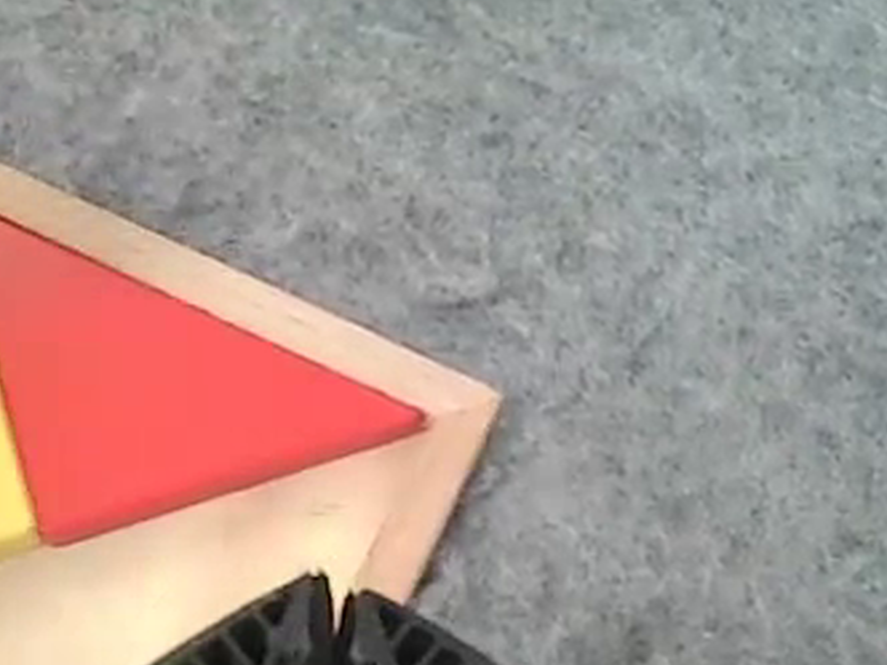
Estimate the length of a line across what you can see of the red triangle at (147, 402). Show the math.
Actual span ≈ 4.5 cm
Opposite edges: (87, 536), (192, 307)
Apparent span = √((192 − 87)² + (536 − 307)²) = 252 px
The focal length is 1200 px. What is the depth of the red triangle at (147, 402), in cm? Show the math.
Distance = focal length × actual span ÷ apparent span = 1200 × 4.5 ÷ 252 = 21.4 cm
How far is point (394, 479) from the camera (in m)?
0.217
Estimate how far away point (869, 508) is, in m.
0.229
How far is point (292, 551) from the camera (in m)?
0.212
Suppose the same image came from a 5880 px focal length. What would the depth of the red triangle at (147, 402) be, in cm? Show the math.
Distance = focal length × actual span ÷ apparent span = 5880 × 4.5 ÷ 252 = 105.0 cm
